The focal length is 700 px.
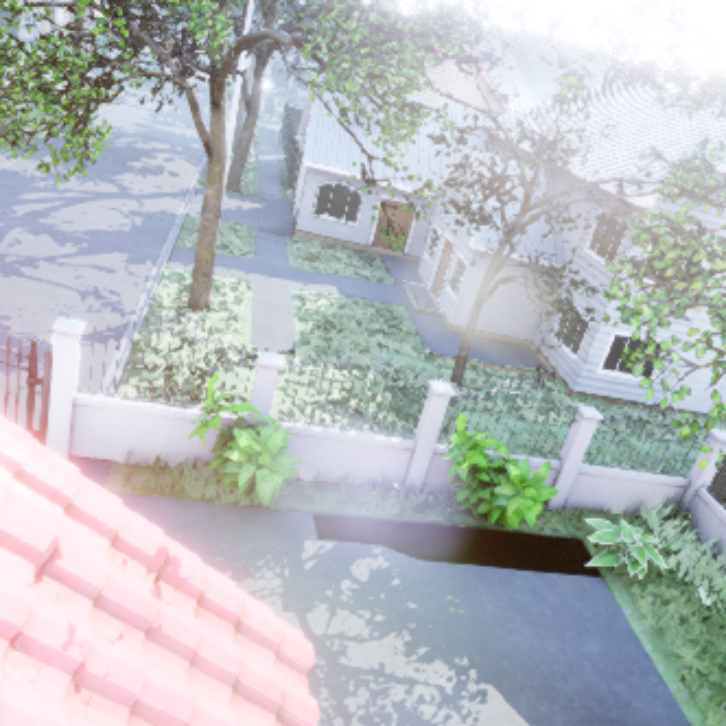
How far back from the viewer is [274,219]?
102 ft

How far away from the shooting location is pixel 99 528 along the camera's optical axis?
4808 millimetres

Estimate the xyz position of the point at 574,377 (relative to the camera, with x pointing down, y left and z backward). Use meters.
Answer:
(0.44, -6.50, -20.82)

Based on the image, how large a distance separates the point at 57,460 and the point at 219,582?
1480 mm

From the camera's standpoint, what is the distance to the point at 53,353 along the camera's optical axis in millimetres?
12152

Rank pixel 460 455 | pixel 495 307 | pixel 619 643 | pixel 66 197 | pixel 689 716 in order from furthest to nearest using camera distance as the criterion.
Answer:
pixel 66 197 > pixel 495 307 > pixel 460 455 > pixel 619 643 > pixel 689 716

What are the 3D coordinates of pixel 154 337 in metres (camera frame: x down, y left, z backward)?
(-0.60, 5.09, -17.98)

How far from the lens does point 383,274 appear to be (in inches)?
1103

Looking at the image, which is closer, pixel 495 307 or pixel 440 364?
pixel 440 364

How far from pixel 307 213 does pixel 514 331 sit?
10769mm

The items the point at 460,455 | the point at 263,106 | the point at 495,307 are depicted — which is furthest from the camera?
the point at 263,106

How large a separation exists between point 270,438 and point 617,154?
1602 centimetres

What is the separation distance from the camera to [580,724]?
32.5 feet

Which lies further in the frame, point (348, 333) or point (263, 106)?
point (263, 106)

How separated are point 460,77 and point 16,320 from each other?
33.7 meters

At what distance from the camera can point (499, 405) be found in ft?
62.1

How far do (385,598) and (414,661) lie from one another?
1326 mm

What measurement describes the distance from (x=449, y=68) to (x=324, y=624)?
39428 mm

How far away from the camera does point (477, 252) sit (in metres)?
22.6

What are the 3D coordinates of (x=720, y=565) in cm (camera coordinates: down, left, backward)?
(417, -738, -1365)

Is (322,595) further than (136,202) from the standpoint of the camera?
No

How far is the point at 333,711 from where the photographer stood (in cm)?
929

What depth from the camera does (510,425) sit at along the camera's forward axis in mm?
18011
